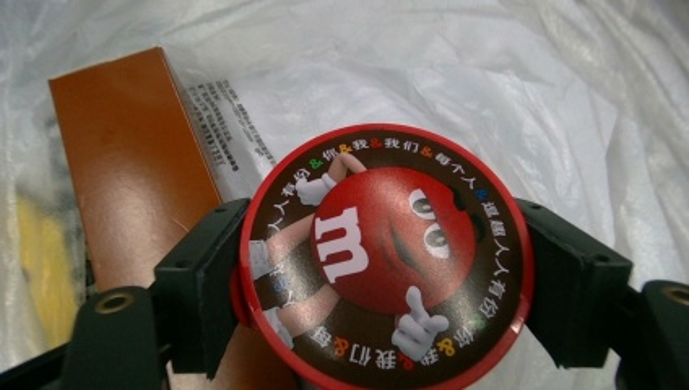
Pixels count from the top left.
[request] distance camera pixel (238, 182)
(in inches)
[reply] 7.5 in
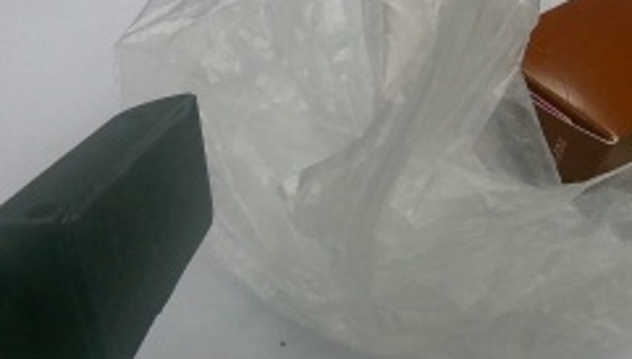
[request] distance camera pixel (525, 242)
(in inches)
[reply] 4.4 in
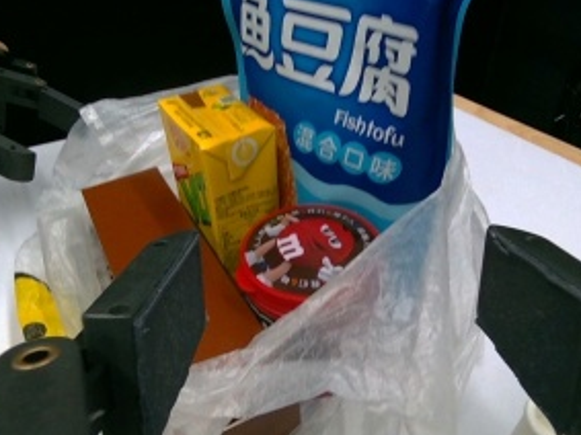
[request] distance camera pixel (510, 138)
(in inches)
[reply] 16.7 in
